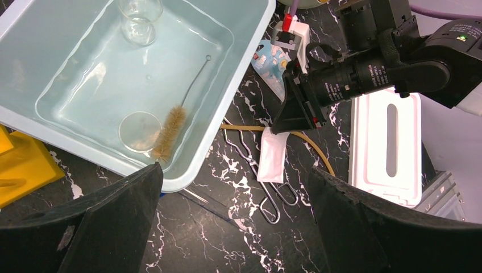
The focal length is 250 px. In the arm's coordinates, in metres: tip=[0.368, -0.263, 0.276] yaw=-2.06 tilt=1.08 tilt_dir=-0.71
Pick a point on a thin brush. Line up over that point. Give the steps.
Thin brush: at (176, 116)
Spot straight below the gripper: (191, 171)
Error right in the picture: about 0.002 m
Error up in the picture: about 0.087 m
Picture right, in the arm's axes = (cos(yaw), sin(yaw)) = (cos(-2.06), sin(-2.06)) = (-0.470, -0.883)
Picture up, in the arm's axes = (-sin(yaw), cos(yaw)) = (0.883, -0.470)
Move = error right * picture right + error up * picture up = 0.002 * (-0.470, -0.883) + 0.087 * (0.883, -0.470) = (0.076, -0.043) m
Target = tip + move = (0.368, -0.263) + (0.076, -0.043) = (0.444, -0.306) m
Distance to move = sqrt(0.076^2 + (-0.043)^2) = 0.087 m
Lined up before the move (within 0.02 m)? 0.087 >= 0.02, so no
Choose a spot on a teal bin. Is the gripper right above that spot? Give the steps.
Teal bin: at (92, 87)
Spot straight below the gripper: (191, 171)
Error right in the picture: about -0.117 m
Error up in the picture: about 0.120 m
Picture right, in the arm's axes = (cos(yaw), sin(yaw)) = (cos(-2.06), sin(-2.06)) = (-0.470, -0.883)
Picture up, in the arm's axes = (-sin(yaw), cos(yaw)) = (0.883, -0.470)
Move = error right * picture right + error up * picture up = -0.117 * (-0.470, -0.883) + 0.120 * (0.883, -0.470) = (0.161, 0.047) m
Target = tip + move = (0.368, -0.263) + (0.161, 0.047) = (0.529, -0.216) m
Distance to move = sqrt(0.161^2 + 0.047^2) = 0.168 m
Lined up (within 0.02 m)? 0.168 >= 0.02, so no
